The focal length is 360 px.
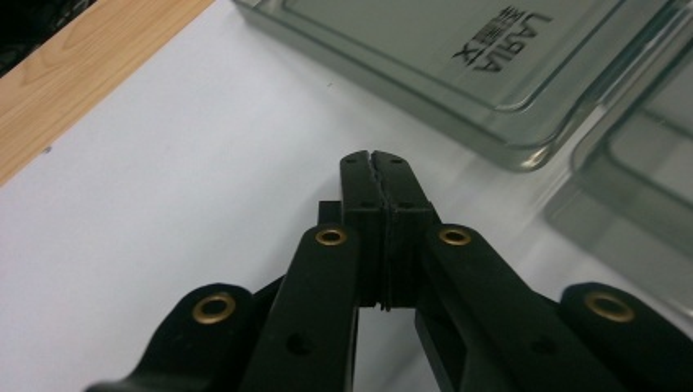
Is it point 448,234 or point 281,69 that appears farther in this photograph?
point 281,69

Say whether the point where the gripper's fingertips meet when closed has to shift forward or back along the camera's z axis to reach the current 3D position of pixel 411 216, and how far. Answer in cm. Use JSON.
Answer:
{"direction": "back", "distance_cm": 3.0}

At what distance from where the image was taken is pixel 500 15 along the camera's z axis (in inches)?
4.22

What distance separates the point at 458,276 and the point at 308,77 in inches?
3.89

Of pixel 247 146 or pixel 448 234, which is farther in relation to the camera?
pixel 247 146

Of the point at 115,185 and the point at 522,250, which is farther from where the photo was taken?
the point at 115,185

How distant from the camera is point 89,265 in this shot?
0.124 metres

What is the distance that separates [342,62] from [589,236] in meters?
0.094

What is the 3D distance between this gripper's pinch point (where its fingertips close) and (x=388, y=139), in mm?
22

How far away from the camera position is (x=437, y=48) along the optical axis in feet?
0.361

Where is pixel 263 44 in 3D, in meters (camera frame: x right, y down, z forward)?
(-0.034, -0.062, 0.146)

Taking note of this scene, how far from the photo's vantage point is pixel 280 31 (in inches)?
5.73

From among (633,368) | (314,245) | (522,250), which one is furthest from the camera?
(522,250)

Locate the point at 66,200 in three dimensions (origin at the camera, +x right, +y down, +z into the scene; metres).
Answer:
(-0.109, 0.001, 0.137)

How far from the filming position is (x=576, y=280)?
9.3 cm

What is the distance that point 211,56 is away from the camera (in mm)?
149

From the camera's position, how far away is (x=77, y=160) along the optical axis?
5.62 inches

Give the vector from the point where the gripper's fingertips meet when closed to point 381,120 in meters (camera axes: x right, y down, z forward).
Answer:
(0.002, -0.028, 0.011)

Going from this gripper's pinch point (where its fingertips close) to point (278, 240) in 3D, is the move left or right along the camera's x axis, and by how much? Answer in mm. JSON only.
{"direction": "left", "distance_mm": 32}

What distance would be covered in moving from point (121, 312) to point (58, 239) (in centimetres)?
4.3

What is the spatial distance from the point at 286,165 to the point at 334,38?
50mm

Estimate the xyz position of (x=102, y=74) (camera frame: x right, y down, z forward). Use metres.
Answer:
(-0.130, -0.065, 0.187)

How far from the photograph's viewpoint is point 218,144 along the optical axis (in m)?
0.132

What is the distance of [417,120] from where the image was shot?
11.8 cm

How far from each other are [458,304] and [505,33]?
0.084 metres

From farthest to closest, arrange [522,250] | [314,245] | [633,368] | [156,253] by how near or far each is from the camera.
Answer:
[156,253] > [522,250] > [314,245] > [633,368]
